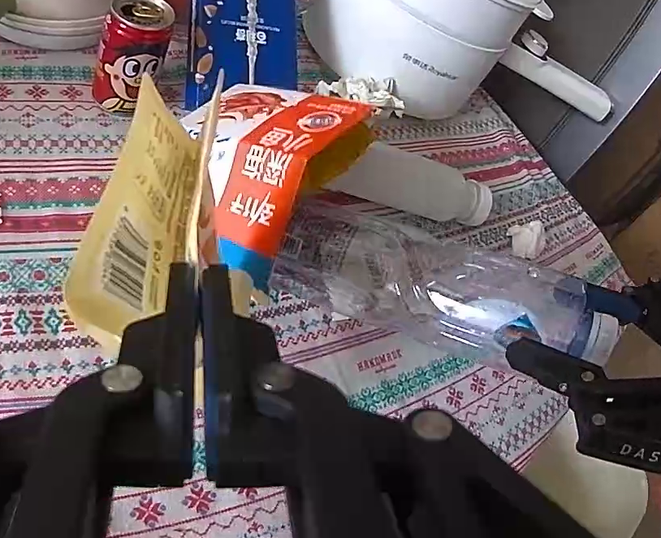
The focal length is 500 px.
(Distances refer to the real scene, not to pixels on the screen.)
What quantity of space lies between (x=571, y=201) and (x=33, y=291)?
0.586 metres

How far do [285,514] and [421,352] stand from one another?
15.7 cm

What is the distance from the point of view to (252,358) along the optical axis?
0.093 meters

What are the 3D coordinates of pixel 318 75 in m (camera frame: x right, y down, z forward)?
(-0.007, -0.192, 0.475)

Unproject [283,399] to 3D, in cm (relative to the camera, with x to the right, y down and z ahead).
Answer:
(-0.7, 2.2, 8.2)

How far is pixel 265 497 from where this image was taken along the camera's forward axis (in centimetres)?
25.8

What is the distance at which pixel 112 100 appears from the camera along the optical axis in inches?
12.86

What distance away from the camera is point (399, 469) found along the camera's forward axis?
76 mm

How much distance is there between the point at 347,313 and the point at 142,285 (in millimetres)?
219

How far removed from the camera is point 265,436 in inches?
3.12

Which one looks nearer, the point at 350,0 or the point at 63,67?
the point at 63,67

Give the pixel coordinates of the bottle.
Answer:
[396, 284]

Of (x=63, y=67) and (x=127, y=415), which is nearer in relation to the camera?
(x=127, y=415)

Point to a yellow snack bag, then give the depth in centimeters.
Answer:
[137, 226], 13.4 centimeters

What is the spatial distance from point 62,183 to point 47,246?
2.02 inches

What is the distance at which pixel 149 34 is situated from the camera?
28.9cm

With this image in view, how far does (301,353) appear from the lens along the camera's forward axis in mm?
316

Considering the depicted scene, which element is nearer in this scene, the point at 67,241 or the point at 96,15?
the point at 67,241

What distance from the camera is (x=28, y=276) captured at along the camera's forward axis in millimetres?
249
